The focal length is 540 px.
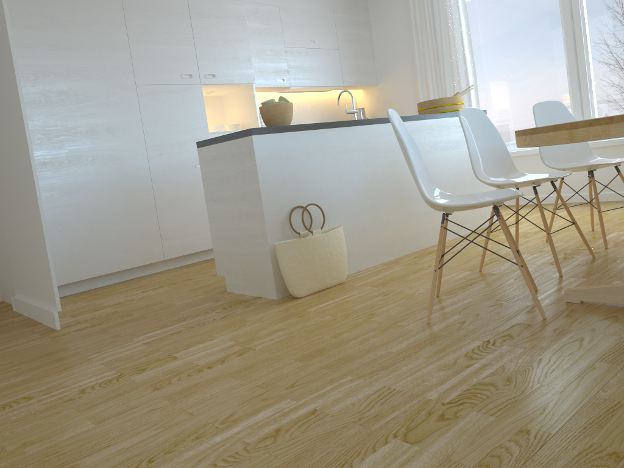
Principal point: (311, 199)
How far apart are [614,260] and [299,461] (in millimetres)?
2175

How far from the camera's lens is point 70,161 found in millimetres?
4016

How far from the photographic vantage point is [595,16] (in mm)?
4785

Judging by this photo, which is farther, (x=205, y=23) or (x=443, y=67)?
(x=443, y=67)

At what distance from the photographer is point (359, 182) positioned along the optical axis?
11.3ft

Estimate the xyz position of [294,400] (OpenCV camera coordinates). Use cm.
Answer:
(-5, 62, 167)

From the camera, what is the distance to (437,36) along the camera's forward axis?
5791 mm

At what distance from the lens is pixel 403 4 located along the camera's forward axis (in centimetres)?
617

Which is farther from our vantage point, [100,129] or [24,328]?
[100,129]

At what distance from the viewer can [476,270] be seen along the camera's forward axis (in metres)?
2.97

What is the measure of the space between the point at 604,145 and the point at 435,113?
183 centimetres

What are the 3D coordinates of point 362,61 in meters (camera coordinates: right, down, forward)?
(0.60, -1.65, 6.45)

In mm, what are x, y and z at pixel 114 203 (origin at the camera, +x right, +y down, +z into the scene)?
(-1546, 25, 4217)

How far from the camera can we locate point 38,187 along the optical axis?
9.76ft

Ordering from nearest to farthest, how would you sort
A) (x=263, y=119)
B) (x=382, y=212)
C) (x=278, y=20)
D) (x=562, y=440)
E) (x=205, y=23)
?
(x=562, y=440)
(x=263, y=119)
(x=382, y=212)
(x=205, y=23)
(x=278, y=20)

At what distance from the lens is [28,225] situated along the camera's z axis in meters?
3.21

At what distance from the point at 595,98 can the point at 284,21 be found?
10.2ft

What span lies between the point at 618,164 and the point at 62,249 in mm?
3778

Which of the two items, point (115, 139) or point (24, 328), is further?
point (115, 139)

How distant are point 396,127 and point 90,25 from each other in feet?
9.89

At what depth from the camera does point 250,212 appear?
3.04m

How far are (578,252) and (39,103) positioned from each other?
3712 millimetres

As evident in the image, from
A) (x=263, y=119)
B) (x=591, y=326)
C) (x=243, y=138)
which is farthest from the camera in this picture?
(x=263, y=119)
